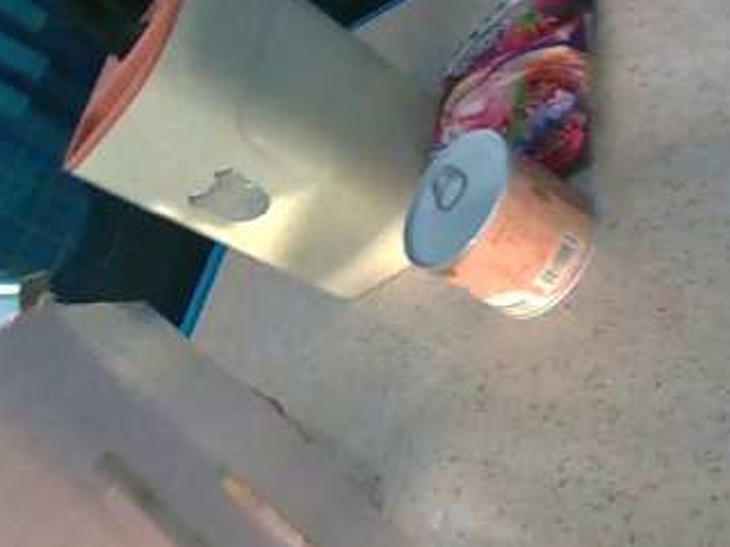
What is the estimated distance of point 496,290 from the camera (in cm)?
42.7

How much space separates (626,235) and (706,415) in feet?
0.356

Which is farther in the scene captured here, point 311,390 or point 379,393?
point 311,390

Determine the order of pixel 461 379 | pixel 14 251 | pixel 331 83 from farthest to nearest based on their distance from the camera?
pixel 14 251 > pixel 331 83 > pixel 461 379

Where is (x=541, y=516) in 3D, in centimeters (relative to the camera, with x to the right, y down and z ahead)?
(7.6, 10.4, 37.8)

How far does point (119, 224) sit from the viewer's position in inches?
35.27

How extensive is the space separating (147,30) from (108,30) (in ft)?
0.092

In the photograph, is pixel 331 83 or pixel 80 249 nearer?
pixel 331 83

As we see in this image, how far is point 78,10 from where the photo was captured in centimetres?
50.3

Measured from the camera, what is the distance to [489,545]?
39.7 cm

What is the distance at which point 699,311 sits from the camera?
35.7 cm

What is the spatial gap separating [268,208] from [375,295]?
10.2cm

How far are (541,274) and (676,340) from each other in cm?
7.9

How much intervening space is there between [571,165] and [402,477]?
18.9 centimetres

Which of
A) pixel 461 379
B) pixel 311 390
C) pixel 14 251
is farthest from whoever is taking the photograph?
pixel 14 251

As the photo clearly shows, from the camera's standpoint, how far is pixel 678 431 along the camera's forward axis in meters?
0.339

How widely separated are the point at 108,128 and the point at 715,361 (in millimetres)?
331

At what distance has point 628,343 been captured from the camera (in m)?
0.382

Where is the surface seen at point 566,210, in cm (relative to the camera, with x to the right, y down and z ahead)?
(9.6, -3.0, 42.2)

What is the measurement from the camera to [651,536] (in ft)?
1.073

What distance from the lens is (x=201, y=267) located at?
93.9cm

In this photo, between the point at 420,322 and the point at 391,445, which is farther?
the point at 420,322

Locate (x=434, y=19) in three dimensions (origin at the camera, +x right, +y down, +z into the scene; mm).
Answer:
(56, -202, 714)
